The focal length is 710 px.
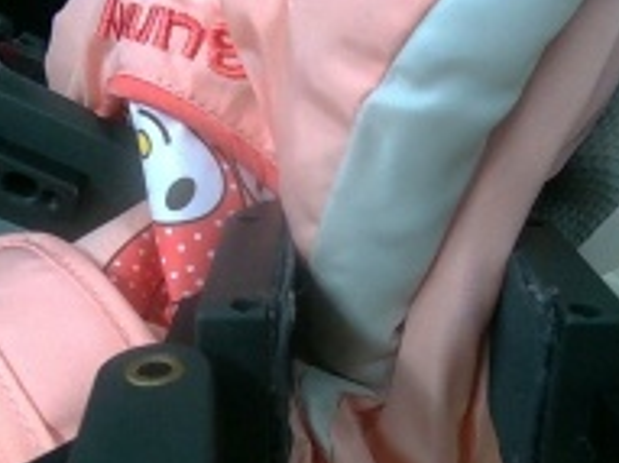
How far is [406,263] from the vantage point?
87mm

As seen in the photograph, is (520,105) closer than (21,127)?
Yes

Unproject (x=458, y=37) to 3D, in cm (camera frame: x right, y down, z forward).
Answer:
(1.6, -2.1, 7.4)

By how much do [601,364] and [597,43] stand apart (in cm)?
3.6

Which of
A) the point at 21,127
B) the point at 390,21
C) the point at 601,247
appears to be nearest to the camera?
the point at 390,21

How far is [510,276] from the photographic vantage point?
0.294 feet

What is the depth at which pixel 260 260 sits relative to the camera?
86 mm

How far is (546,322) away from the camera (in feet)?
0.26

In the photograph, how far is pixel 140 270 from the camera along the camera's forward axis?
0.350 ft

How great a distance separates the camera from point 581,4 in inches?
3.06

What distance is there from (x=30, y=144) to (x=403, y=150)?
84 millimetres

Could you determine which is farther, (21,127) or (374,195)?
(21,127)

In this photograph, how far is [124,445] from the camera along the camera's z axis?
5.9cm

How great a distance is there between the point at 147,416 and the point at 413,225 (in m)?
0.04

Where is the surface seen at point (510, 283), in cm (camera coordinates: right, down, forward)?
(2.6, 0.7, 9.0)

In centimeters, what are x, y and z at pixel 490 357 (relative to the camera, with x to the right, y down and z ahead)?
(2.5, 1.7, 9.6)

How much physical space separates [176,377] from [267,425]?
0.044ft

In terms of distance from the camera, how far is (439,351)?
90mm

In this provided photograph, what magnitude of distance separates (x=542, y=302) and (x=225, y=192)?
0.05 m

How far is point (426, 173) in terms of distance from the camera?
8.2cm

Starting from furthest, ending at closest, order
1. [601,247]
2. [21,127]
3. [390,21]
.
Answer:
[21,127], [601,247], [390,21]

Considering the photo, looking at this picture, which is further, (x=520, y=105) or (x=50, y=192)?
(x=50, y=192)
